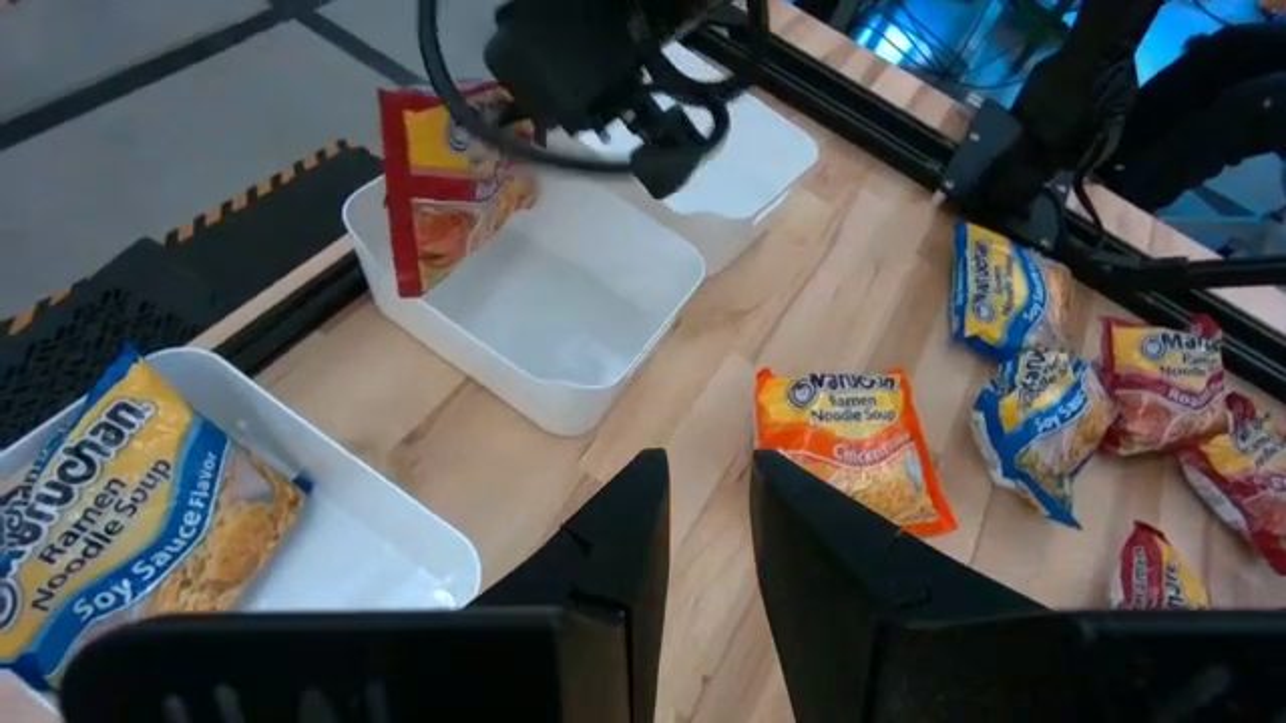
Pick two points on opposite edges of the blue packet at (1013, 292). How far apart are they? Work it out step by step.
Actual size ≈ 10.5 cm
Opposite edges: (953, 289), (1070, 296)
Size in pixels = √((1070 - 953)² + (296 - 289)²) = 117 px
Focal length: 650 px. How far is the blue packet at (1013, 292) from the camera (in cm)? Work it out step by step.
Depth = focal length × actual size / size in pixels = 650 × 10.5 / 117 = 58.3 cm
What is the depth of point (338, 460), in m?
0.330
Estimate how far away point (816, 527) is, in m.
0.076
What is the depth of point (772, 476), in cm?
9.3
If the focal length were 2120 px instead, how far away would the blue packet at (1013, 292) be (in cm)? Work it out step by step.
Depth = focal length × actual size / size in pixels = 2120 × 10.5 / 117 = 190.3 cm
